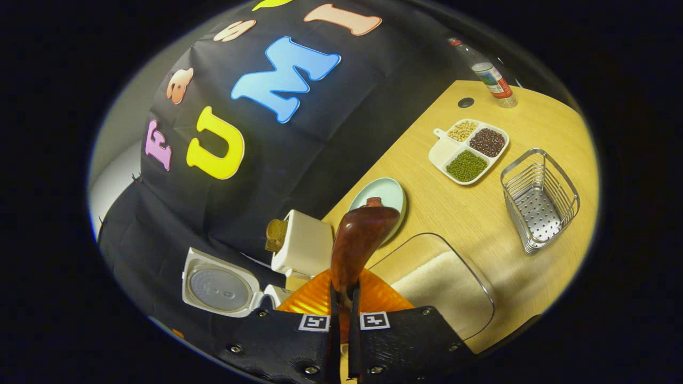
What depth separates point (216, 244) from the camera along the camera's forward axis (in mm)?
766

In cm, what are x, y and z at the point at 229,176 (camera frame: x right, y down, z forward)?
(-47.6, -9.0, 60.6)

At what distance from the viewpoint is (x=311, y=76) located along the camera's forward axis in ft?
1.38

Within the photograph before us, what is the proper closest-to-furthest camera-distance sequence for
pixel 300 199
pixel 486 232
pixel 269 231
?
1. pixel 486 232
2. pixel 269 231
3. pixel 300 199

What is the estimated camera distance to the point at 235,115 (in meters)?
0.47

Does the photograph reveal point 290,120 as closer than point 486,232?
No

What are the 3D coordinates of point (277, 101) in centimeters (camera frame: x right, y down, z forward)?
(-21.6, -35.7, 46.6)

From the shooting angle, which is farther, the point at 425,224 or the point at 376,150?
the point at 376,150

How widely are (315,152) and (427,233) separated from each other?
469mm

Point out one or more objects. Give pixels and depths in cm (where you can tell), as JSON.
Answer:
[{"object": "pale green plate", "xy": [381, 194], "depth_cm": 45.5}, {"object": "wire chopstick holder", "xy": [539, 197]}, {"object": "clear rice container", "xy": [443, 277]}, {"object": "white toaster", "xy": [304, 248], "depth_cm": 41.1}, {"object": "dark wooden spoon", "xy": [363, 240], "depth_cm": 8.1}, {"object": "bottle", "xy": [488, 74]}]

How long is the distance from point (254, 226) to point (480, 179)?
2.895 ft

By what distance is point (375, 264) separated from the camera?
13.64 inches

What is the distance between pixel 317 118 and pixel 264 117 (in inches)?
7.44

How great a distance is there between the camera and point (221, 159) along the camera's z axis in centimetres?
56.1

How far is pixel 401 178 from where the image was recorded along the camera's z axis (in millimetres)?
437

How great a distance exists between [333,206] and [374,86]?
1.831 ft

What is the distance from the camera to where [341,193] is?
2.265ft

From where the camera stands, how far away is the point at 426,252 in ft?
0.86
